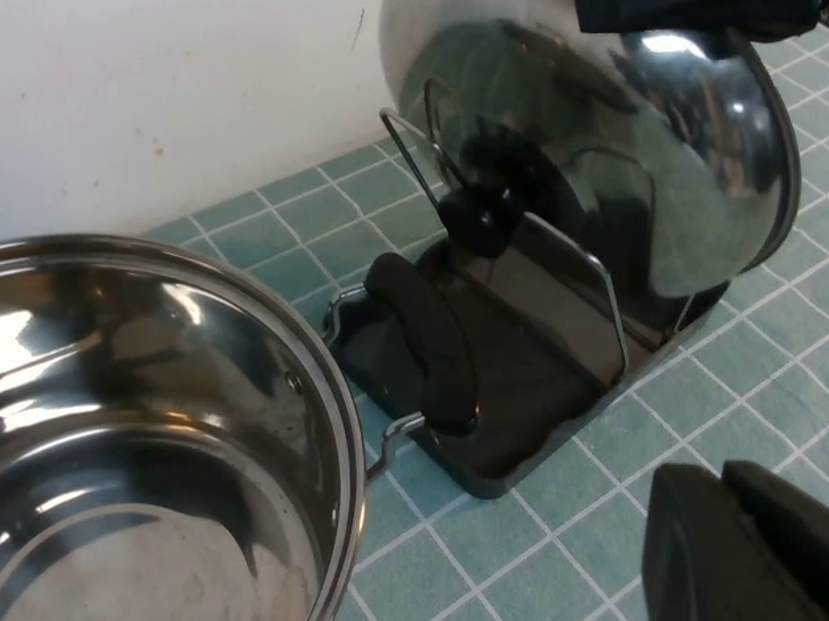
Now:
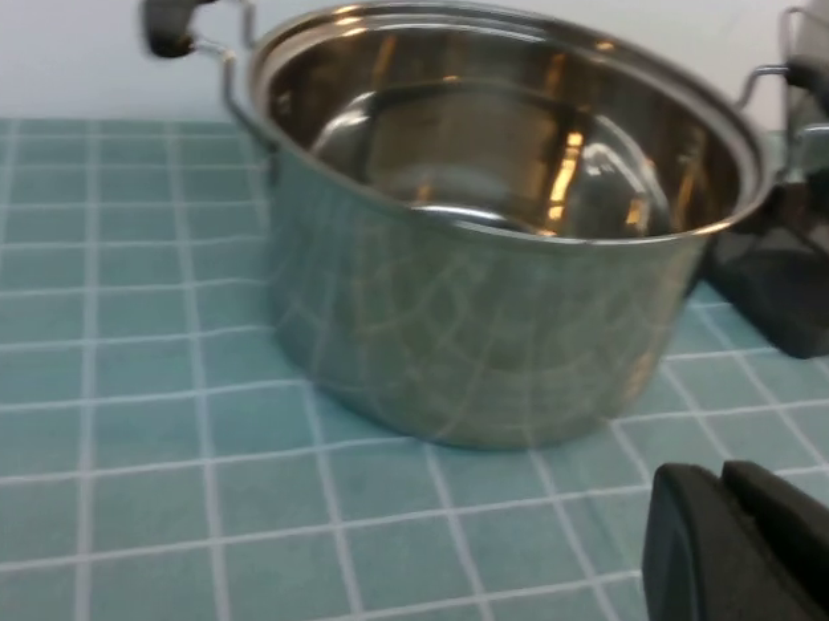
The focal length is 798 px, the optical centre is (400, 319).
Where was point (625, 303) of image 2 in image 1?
out of view
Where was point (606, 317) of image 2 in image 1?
out of view
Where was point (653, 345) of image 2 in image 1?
out of view
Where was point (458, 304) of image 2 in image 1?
out of view
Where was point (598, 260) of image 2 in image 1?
out of view
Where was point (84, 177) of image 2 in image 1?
out of view
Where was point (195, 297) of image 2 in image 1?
out of view
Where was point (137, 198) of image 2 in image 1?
out of view
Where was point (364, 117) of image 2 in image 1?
out of view
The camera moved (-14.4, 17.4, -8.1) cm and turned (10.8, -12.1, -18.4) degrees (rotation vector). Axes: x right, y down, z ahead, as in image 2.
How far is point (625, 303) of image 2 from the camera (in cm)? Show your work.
Match in image 1: out of view, so can't triangulate
Estimated depth ≈ 32.2 cm
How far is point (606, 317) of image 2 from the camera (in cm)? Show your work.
Match in image 1: out of view, so can't triangulate
Estimated depth ≈ 32.6 cm
